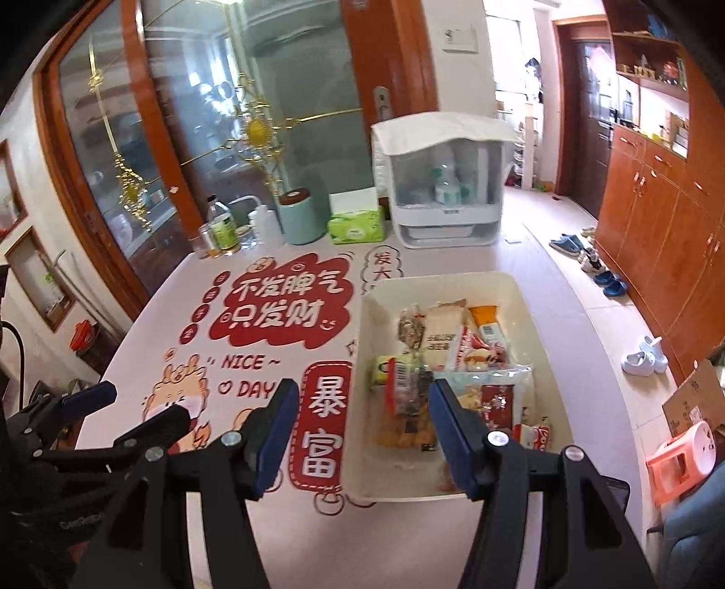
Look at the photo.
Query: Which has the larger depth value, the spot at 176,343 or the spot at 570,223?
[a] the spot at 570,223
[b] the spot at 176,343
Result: [a]
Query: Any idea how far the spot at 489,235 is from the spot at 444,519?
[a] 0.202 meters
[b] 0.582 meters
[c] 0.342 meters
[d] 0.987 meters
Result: [b]
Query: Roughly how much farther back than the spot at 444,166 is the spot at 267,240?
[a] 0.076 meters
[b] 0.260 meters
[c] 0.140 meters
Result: [b]
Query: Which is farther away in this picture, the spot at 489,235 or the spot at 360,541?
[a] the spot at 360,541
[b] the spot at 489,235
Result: [b]
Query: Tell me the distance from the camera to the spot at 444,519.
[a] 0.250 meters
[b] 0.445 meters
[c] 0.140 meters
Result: [a]
